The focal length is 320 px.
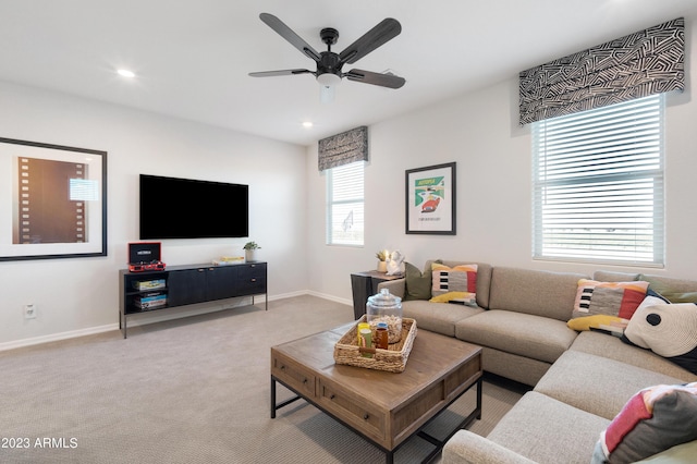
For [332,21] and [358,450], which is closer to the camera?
[358,450]

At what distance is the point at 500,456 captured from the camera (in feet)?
2.86

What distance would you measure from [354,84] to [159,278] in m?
3.08

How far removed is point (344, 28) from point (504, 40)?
4.13 feet

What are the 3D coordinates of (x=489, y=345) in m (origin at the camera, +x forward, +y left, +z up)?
(2.33, -1.03, -0.83)

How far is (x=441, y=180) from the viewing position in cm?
369

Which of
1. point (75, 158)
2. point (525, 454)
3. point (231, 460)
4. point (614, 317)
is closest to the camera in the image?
point (525, 454)

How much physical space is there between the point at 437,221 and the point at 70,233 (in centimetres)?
407

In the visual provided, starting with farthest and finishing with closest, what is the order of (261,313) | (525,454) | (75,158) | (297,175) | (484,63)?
(297,175)
(261,313)
(75,158)
(484,63)
(525,454)

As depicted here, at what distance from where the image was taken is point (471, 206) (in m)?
3.45

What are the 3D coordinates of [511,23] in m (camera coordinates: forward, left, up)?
(2.26, -1.16, 1.49)

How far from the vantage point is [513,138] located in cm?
312

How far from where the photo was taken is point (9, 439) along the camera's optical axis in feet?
5.87

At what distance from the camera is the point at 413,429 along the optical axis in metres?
1.41

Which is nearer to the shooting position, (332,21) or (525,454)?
(525,454)

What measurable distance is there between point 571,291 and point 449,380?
148cm

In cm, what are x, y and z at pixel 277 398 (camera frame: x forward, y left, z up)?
(225, 50, -117)

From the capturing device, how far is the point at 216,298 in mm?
4059

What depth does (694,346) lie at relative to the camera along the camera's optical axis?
1.64m

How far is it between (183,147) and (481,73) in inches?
145

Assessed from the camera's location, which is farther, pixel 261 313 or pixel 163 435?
pixel 261 313

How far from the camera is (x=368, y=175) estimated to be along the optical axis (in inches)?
179

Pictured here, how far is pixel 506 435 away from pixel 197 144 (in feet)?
15.0
